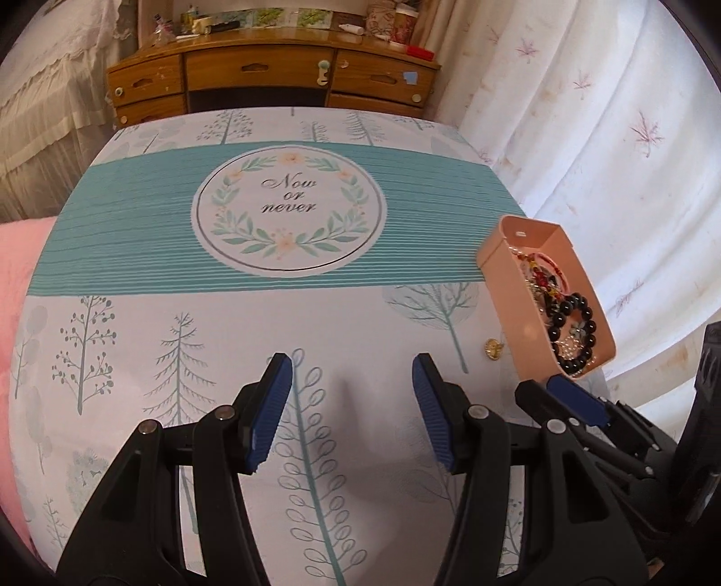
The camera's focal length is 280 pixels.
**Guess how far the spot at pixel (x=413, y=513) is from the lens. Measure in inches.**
5.4in

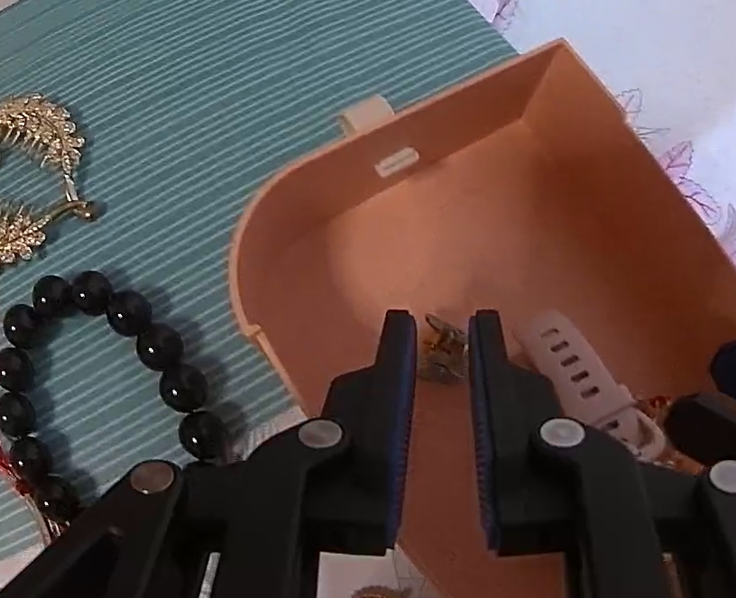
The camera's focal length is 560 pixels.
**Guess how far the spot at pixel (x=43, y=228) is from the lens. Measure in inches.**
7.1in

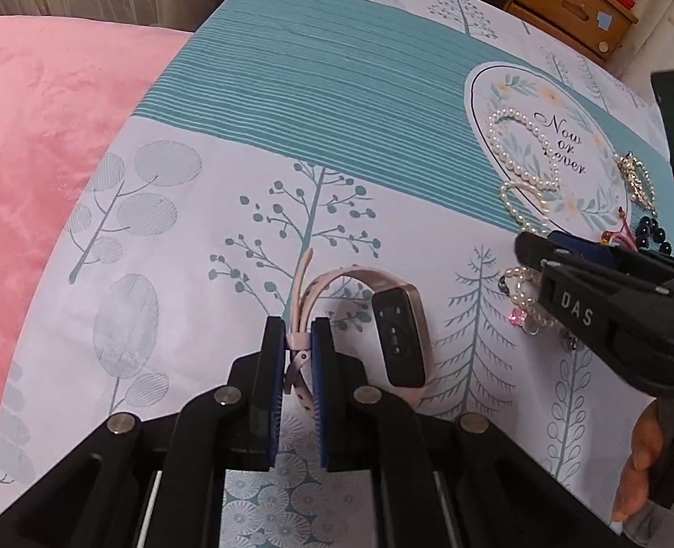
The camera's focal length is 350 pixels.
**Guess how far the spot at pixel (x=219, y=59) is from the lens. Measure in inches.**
8.4in

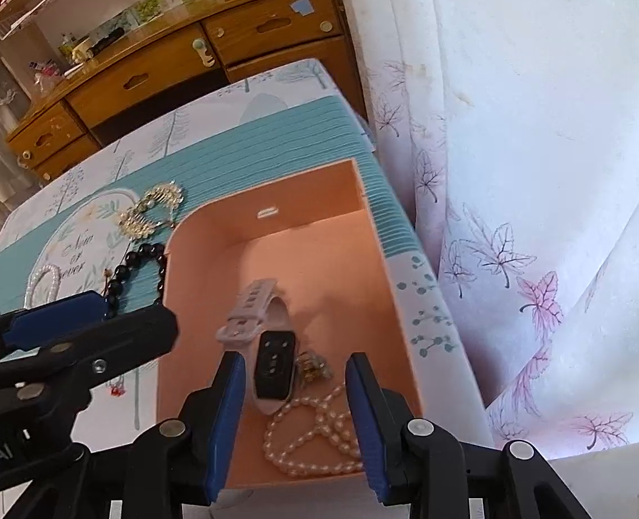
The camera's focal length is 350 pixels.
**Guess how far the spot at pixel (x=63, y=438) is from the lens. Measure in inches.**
2.3in

